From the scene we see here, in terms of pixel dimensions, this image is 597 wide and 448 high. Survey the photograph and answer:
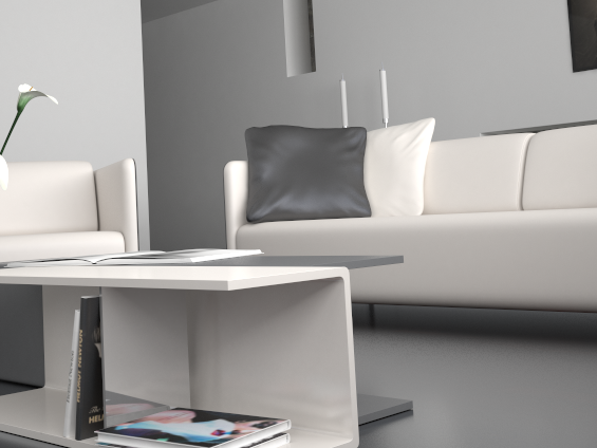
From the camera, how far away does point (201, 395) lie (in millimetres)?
1927

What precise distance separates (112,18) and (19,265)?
410 cm

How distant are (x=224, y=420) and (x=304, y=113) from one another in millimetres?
5563

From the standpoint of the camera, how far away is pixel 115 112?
6075 mm

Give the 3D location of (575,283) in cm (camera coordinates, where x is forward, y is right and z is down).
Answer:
(304, 87, 18)

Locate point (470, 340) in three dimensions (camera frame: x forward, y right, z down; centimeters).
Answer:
(293, 52, 35)

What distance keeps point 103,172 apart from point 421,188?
1.37 meters

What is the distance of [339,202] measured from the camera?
13.2 feet

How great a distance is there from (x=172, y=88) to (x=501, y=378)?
6.40 meters

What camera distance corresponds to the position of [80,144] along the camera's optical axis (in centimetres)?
588

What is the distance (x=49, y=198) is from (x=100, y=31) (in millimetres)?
2329

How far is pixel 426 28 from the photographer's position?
631 cm

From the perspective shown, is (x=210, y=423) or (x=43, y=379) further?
(x=43, y=379)

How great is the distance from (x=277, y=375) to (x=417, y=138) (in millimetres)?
2519

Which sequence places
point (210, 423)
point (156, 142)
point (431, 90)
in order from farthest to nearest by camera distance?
point (156, 142) > point (431, 90) > point (210, 423)

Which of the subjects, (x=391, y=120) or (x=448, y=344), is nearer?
(x=448, y=344)

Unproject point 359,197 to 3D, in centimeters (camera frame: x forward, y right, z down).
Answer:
(406, 26, -12)

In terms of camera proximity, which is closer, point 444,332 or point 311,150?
point 444,332

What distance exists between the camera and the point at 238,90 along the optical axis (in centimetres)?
765

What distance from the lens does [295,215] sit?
4031 mm

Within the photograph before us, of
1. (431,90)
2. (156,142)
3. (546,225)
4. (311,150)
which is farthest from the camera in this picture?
(156,142)

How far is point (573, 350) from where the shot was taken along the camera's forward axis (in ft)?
8.74

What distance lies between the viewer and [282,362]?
177cm
